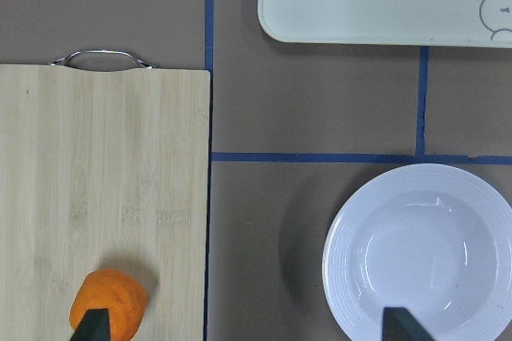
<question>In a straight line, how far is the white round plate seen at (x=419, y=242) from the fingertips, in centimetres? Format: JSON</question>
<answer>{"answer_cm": 41.3}</answer>
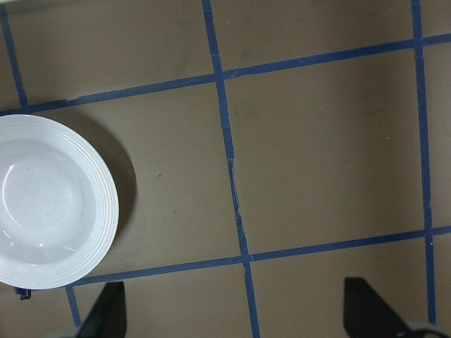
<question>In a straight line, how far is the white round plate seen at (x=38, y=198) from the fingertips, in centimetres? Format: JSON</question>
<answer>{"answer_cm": 38.3}</answer>
